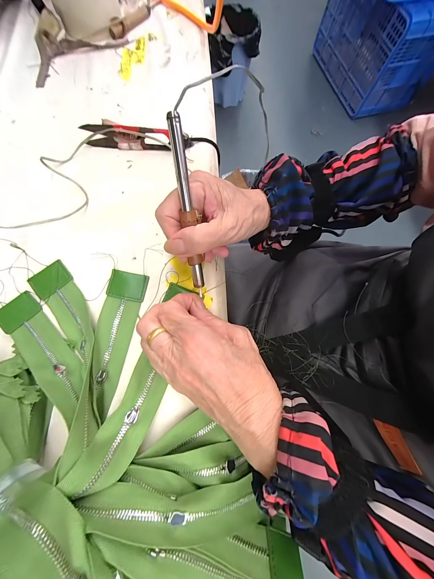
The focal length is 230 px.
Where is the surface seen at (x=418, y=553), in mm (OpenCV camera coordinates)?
(112, 147, 127)

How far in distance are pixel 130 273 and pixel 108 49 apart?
31.0 cm

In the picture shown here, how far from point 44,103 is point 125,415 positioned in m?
0.36

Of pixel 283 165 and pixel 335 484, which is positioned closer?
pixel 335 484

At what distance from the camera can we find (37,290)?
217 mm

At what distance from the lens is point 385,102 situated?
3.498 ft

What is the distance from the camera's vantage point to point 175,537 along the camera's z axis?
5.59 inches

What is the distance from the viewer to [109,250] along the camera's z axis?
230mm

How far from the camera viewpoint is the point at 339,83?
106.8cm

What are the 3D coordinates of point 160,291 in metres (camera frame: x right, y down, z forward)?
(-0.054, 0.002, 0.220)

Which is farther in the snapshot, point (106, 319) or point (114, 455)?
point (106, 319)

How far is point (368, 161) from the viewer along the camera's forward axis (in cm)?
23.9

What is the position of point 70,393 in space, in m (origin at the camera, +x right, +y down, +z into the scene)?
(-0.116, 0.082, 0.180)

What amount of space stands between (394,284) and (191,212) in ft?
0.91

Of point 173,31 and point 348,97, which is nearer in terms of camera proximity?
point 173,31

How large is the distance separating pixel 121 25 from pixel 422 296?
46.8 cm

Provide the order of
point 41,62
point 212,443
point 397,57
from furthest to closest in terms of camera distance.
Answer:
point 397,57, point 41,62, point 212,443

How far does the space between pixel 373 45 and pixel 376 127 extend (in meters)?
0.32

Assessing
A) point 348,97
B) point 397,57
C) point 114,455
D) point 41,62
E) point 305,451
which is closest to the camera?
point 305,451

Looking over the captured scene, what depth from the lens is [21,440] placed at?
0.16 meters

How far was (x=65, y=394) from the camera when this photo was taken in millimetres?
178

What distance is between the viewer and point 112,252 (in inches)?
9.04

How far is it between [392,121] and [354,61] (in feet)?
1.13
